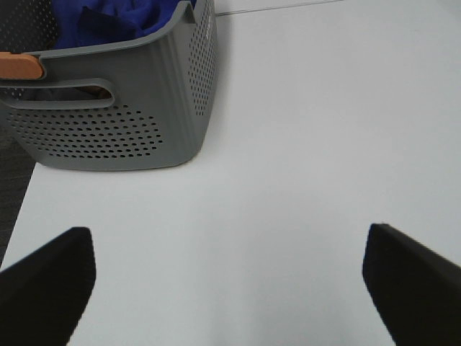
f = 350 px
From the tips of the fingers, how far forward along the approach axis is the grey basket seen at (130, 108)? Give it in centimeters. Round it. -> 27 cm
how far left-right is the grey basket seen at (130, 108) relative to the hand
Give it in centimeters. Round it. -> 10 cm left
